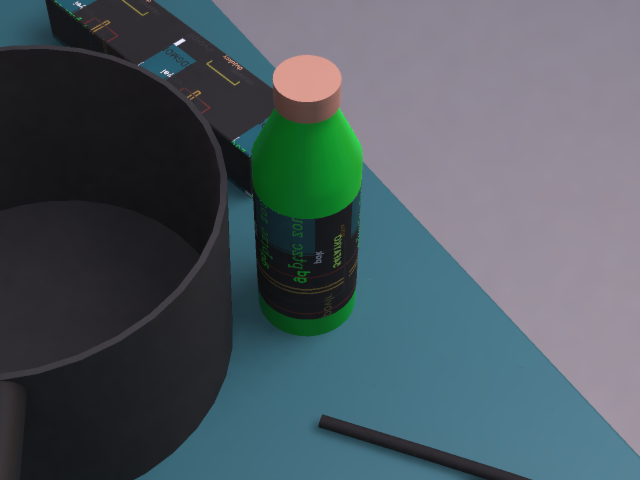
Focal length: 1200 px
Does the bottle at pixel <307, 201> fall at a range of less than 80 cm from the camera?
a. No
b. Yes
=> b.
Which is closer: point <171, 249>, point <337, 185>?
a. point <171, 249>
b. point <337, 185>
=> b.
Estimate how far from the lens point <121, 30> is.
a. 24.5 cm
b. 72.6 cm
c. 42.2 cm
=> b.
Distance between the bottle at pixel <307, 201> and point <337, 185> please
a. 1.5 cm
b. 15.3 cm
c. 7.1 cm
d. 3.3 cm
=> a.
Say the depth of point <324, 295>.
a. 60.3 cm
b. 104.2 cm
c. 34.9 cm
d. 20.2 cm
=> a.
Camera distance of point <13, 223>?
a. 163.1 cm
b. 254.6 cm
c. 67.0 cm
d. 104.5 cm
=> c.
